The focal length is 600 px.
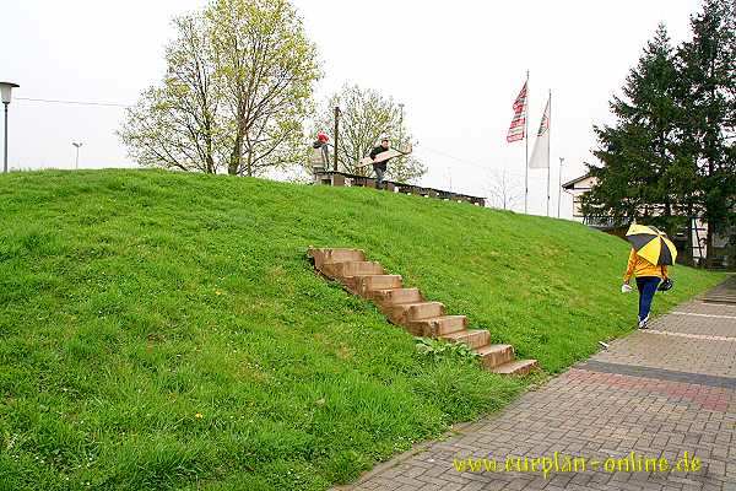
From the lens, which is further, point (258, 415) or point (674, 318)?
point (674, 318)

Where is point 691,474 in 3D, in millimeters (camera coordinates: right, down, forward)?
(2342, 1657, 4371)

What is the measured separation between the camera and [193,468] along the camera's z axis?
3.83m

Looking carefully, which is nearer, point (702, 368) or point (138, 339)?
point (138, 339)

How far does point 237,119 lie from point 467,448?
1102 inches

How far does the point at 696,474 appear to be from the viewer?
437 cm

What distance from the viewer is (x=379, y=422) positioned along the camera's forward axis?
493 cm

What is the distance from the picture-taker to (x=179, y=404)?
4414 mm

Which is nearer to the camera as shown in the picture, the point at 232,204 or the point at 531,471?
the point at 531,471

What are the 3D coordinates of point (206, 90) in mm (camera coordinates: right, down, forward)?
(-8329, -8013, 31156)

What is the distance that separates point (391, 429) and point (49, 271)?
3.90m

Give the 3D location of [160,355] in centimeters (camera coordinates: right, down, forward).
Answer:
(-174, 92, 505)

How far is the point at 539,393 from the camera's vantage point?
667 cm

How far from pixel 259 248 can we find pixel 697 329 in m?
9.08

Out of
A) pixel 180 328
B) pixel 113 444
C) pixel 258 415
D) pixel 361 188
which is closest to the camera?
pixel 113 444

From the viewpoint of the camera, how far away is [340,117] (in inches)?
1885

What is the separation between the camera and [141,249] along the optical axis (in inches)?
288

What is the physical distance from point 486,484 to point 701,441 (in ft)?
7.37

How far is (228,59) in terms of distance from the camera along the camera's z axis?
3070 cm

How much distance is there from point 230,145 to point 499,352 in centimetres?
2520

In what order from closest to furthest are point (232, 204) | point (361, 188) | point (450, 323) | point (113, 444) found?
point (113, 444) < point (450, 323) < point (232, 204) < point (361, 188)

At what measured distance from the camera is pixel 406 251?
10984mm

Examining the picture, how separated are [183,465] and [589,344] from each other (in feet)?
24.0
